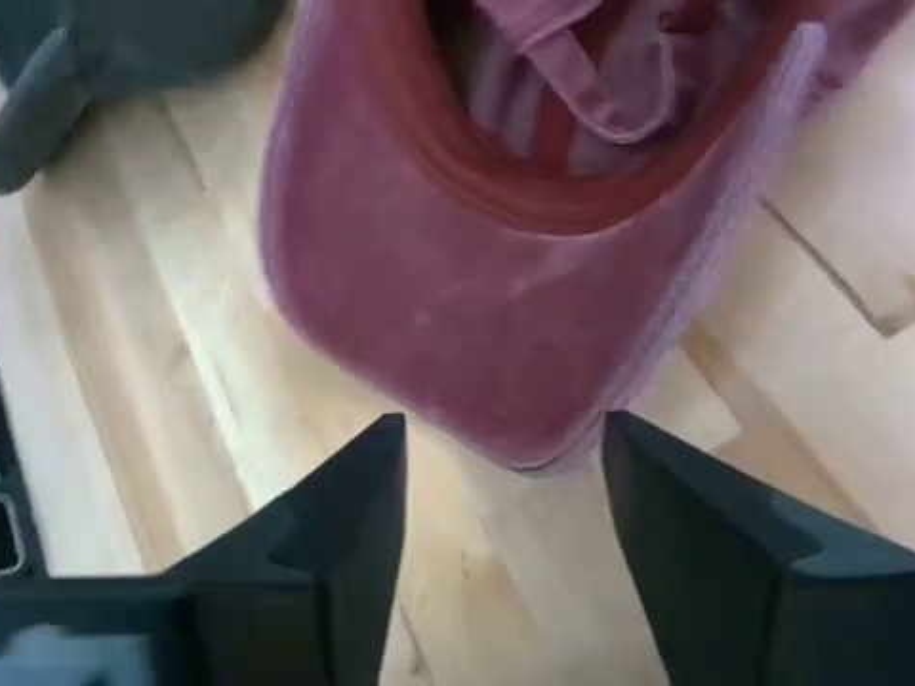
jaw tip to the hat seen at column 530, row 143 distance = 138mm.
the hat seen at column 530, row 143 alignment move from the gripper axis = Right by 14mm, up by 45mm.
